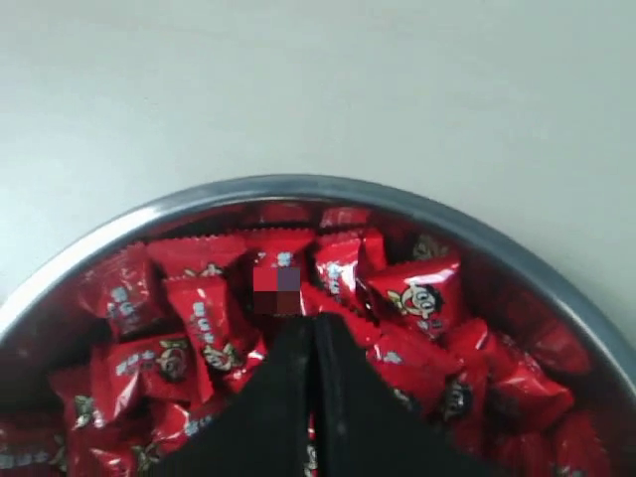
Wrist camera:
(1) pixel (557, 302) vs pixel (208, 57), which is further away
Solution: Pixel (208, 57)
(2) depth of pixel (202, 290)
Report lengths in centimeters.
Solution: Roughly 15 centimetres
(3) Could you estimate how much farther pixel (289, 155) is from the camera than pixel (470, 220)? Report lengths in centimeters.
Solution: Roughly 5 centimetres
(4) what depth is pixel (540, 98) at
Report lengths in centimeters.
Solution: Roughly 19 centimetres
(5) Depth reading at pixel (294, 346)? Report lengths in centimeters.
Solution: Roughly 10 centimetres
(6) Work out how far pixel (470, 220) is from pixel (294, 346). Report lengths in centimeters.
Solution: Roughly 7 centimetres
